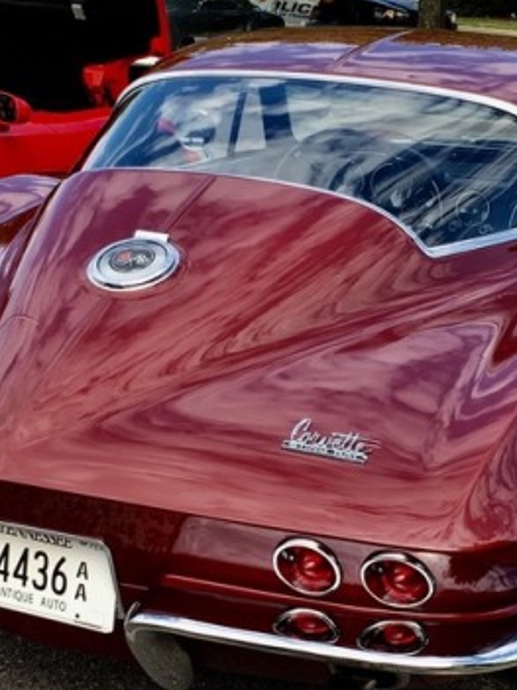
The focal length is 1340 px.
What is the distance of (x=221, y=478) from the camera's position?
2491 mm

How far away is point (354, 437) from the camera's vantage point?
2.53 metres

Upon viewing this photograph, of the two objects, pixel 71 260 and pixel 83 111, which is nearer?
pixel 71 260

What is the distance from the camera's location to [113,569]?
256 cm

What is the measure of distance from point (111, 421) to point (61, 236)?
77 cm

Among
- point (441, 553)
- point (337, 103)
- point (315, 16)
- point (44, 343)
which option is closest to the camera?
point (441, 553)

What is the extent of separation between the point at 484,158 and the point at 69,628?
1.59m

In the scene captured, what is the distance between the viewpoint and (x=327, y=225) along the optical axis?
10.4 feet

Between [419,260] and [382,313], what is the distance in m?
0.23

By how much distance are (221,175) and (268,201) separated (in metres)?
0.18

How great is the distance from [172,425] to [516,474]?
674 millimetres

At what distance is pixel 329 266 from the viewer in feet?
10.1

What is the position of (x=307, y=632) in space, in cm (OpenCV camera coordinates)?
(9, 52, 243)

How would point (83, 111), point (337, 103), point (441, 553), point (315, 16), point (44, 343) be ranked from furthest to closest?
point (315, 16) → point (83, 111) → point (337, 103) → point (44, 343) → point (441, 553)

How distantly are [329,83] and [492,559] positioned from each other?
5.58 feet

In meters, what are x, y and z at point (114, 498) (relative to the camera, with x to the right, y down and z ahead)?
(-0.27, 0.29, 2.51)

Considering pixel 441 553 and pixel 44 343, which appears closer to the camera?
pixel 441 553

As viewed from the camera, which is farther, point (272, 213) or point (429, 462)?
point (272, 213)

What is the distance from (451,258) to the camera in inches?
124

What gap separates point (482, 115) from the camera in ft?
11.5

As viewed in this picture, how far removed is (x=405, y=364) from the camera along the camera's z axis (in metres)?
2.74

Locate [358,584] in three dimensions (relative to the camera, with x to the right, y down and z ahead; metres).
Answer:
(0.18, 0.42, 2.36)

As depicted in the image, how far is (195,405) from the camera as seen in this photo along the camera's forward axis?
2685mm
